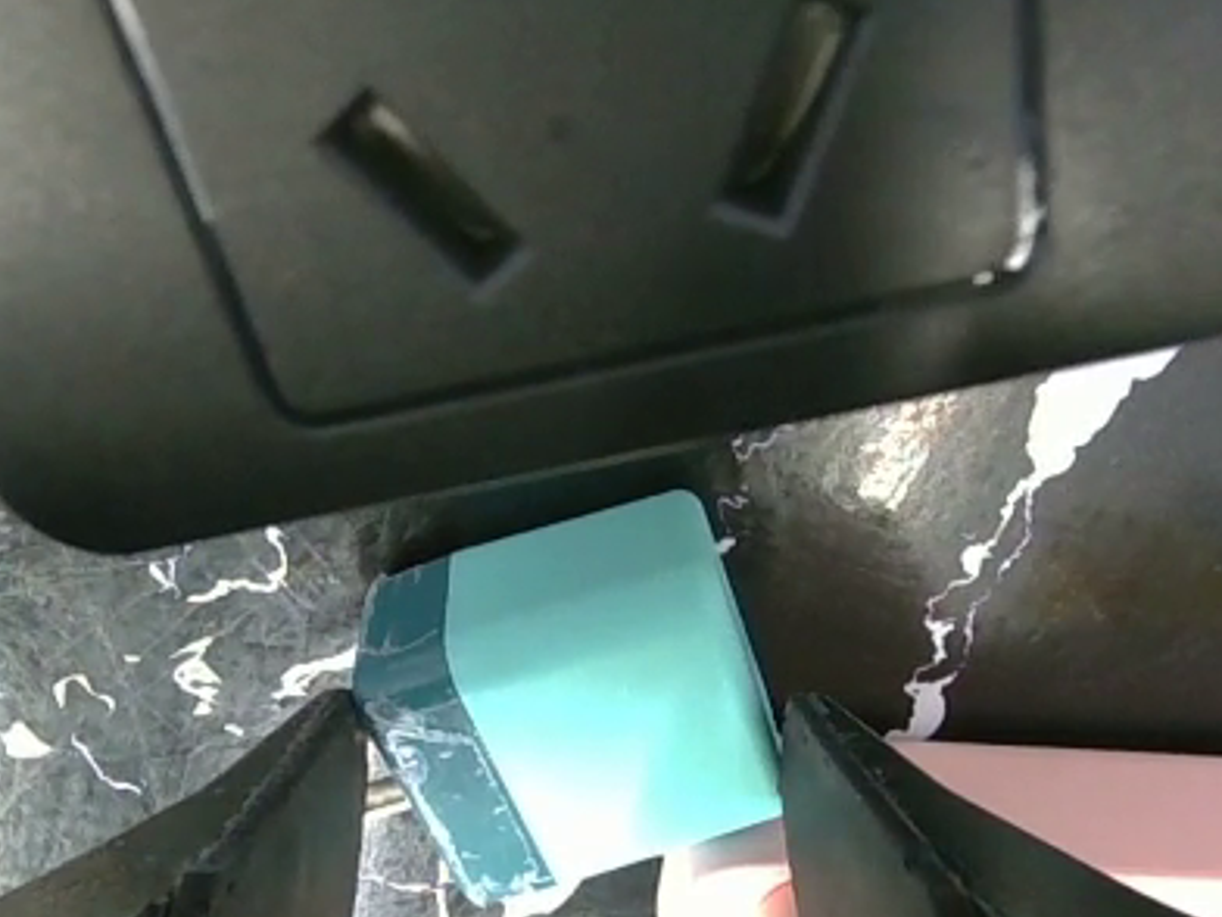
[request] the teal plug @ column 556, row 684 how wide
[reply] about 1.7in
